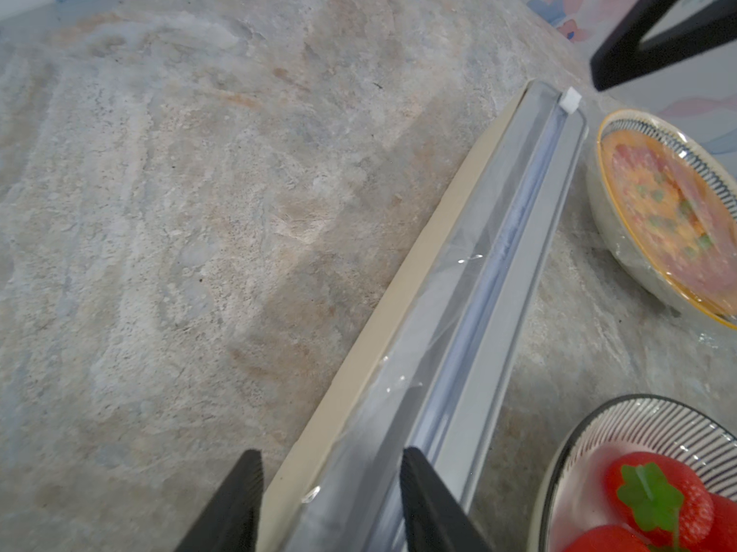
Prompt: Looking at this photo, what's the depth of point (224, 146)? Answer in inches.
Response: 7.6 inches

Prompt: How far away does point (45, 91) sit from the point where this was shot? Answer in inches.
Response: 6.4 inches

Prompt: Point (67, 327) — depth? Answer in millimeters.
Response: 129 millimeters

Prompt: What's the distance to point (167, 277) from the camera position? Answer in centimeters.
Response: 15.3 centimeters

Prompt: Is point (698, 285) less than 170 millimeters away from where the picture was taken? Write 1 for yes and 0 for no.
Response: 0

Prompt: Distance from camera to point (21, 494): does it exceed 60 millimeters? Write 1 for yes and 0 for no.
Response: 1

